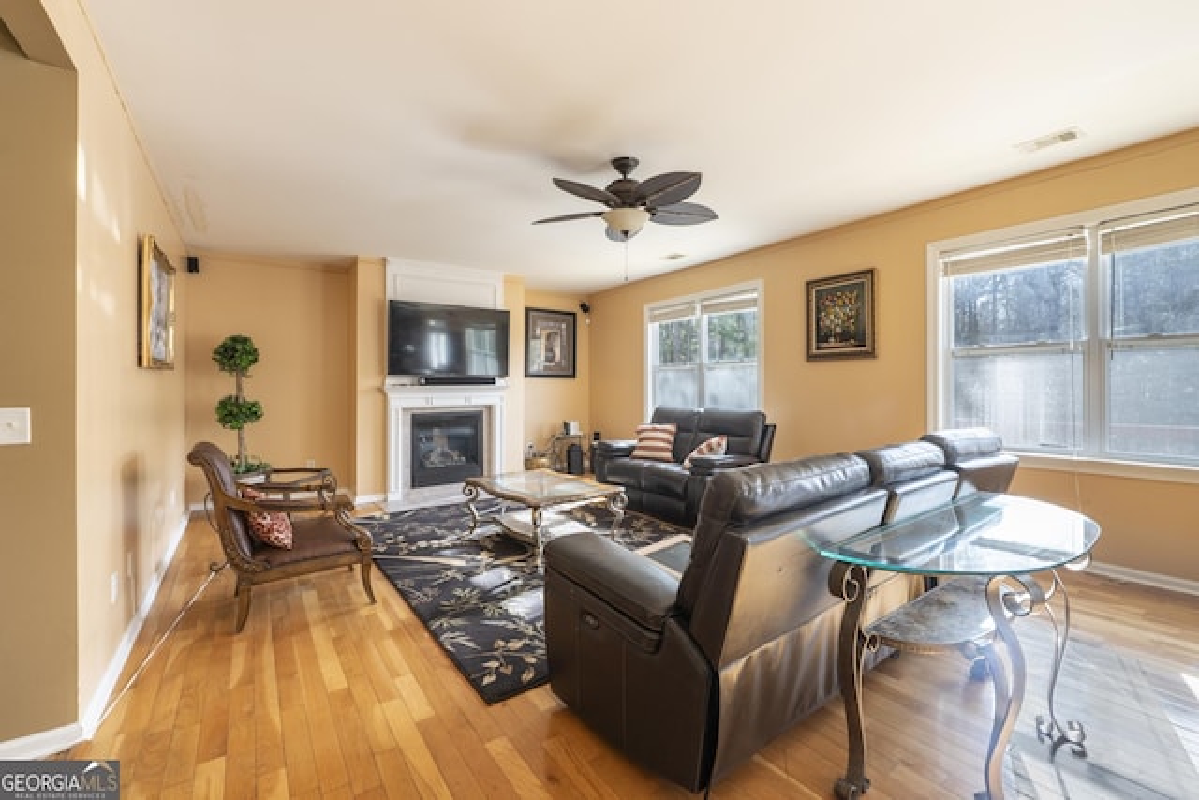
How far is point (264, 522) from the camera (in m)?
2.678
